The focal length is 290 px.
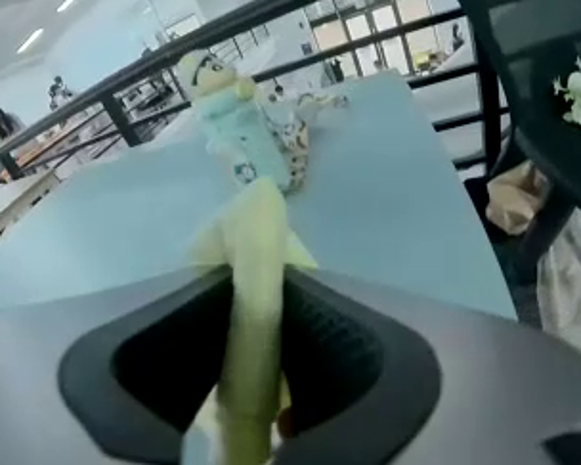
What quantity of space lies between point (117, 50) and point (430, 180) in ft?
19.150

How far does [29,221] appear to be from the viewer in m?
0.687

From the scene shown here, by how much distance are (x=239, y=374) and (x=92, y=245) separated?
1.629ft

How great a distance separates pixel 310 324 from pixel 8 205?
1589 millimetres

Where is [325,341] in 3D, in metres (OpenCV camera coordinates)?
(0.010, 0.032, 0.089)

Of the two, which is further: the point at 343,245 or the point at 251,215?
the point at 343,245

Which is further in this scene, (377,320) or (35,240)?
(35,240)

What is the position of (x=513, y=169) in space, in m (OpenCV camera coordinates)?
(0.488, -0.097, 0.549)

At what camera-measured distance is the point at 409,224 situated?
292mm

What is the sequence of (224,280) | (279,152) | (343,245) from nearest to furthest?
(224,280)
(343,245)
(279,152)

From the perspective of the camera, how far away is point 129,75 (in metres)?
0.872

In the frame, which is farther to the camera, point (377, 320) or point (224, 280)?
point (224, 280)

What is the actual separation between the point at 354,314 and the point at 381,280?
0.198 metres

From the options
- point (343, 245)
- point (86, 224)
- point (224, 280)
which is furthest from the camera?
point (86, 224)

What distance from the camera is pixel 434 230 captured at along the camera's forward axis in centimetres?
27.5

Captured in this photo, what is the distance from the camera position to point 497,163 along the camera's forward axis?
1.922 ft

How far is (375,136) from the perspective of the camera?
41.6 cm

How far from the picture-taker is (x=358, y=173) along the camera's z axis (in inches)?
14.77

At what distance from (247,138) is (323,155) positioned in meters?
0.153

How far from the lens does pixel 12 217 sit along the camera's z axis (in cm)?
102.5

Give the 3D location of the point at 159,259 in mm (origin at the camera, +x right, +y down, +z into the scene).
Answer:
(-177, 45, 387)

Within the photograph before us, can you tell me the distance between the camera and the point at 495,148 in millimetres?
859

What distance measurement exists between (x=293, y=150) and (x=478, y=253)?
32.1 centimetres
